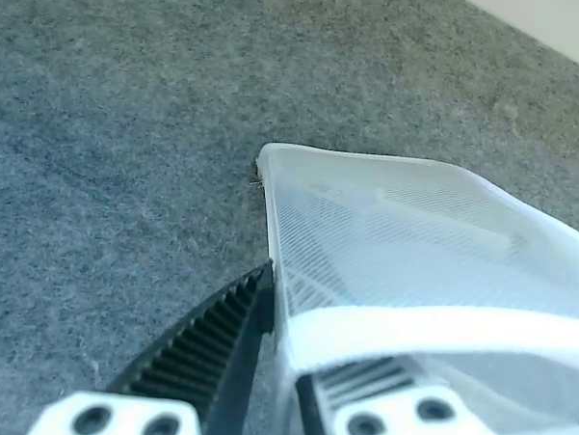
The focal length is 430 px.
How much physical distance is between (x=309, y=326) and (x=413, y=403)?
0.096ft

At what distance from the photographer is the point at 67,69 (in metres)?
0.27

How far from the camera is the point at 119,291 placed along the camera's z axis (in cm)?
23.6

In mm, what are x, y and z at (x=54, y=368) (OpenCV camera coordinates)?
(-115, 74, 215)

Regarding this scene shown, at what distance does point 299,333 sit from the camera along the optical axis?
97mm

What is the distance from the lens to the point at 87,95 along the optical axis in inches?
10.59

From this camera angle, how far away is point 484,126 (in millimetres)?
365

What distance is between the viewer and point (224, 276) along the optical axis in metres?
0.25

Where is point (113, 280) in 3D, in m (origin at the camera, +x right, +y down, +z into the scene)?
(-0.095, 0.034, 0.237)

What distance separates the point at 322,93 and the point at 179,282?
0.17m

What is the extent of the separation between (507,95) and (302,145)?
21.0 cm

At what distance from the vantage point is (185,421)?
2.88 inches

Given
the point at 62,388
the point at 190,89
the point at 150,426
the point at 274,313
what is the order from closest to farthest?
the point at 150,426 → the point at 274,313 → the point at 62,388 → the point at 190,89

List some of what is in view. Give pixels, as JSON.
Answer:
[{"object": "pouch", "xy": [405, 242]}]

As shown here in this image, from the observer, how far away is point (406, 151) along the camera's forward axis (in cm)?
33.1

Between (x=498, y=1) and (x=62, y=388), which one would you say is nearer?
(x=62, y=388)

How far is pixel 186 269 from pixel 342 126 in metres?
0.15

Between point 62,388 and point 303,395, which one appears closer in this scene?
point 303,395
